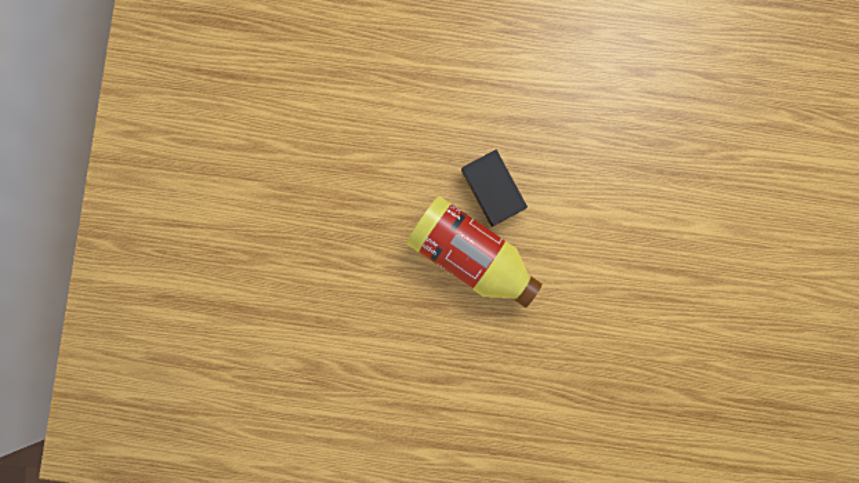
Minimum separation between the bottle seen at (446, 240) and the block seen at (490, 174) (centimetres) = 0.7
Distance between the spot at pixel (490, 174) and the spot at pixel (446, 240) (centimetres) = 8.9
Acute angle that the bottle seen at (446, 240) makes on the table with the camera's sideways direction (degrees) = 35
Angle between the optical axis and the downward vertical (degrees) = 3
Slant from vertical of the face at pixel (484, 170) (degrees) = 90
